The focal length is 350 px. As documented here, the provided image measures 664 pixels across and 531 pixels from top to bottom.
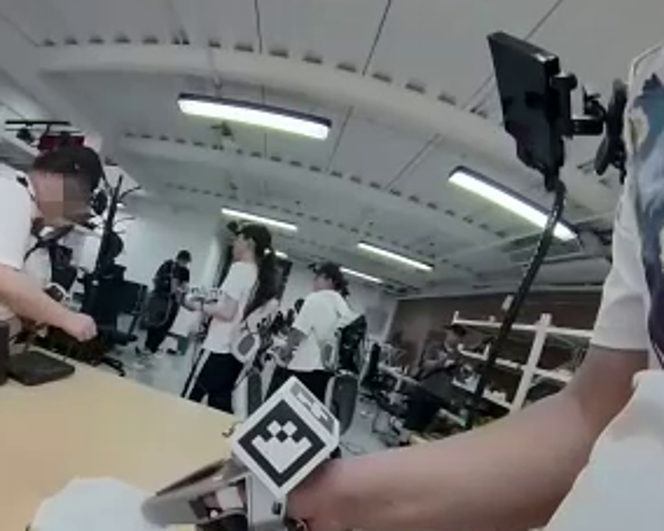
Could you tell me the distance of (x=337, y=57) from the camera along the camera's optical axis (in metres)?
2.48

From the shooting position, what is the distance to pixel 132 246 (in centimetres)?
471.9

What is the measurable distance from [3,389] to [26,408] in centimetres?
11.2

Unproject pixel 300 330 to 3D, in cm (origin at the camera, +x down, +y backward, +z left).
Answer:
(45.8, -255.2, 21.0)

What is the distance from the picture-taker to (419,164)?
373.4cm

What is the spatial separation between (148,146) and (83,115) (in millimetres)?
1012

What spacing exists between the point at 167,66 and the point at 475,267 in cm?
468.6

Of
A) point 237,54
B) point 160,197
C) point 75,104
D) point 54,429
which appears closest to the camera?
point 54,429

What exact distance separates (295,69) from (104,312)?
7.392ft

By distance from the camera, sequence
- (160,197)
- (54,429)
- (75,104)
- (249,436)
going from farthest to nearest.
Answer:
(160,197) → (75,104) → (54,429) → (249,436)

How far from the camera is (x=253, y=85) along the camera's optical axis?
283.7cm

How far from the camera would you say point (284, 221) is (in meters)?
5.23

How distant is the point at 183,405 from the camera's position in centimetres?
90.5

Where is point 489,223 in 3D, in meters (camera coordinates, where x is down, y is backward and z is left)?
(-0.537, -4.563, -1.870)

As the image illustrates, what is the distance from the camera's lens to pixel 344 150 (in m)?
3.82

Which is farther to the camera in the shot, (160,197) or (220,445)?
(160,197)

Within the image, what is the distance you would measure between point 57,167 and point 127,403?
81.4 centimetres

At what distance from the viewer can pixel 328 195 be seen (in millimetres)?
4812

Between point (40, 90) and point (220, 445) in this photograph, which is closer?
point (220, 445)

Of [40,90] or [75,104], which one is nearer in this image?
[40,90]

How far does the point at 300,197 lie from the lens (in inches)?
199.07

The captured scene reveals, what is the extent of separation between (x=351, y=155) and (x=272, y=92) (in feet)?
3.91

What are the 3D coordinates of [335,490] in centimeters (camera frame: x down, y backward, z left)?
(18.4, -26.9, -1.6)
